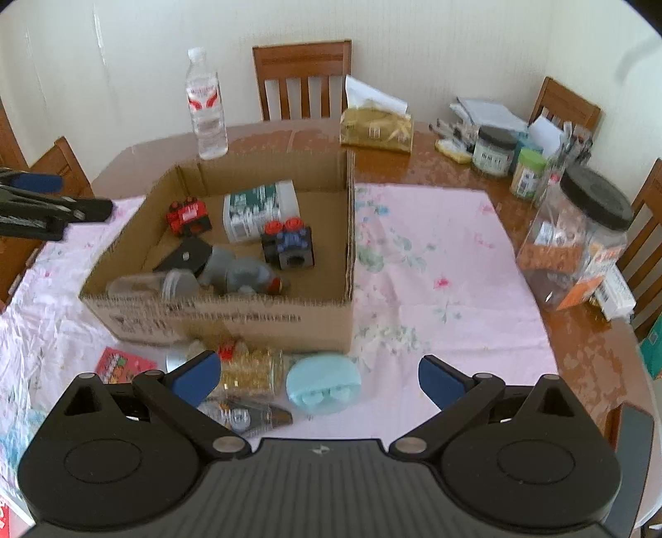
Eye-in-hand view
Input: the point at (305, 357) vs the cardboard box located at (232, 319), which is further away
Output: The point at (305, 357)
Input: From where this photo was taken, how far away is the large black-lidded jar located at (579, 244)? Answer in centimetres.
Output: 23.8 centimetres
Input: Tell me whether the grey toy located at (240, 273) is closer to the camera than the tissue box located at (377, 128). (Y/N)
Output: Y
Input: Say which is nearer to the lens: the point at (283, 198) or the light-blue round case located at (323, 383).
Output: The light-blue round case located at (323, 383)
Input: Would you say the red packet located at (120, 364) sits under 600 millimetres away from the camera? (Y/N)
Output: Y
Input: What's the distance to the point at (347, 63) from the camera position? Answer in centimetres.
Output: 97.9 centimetres
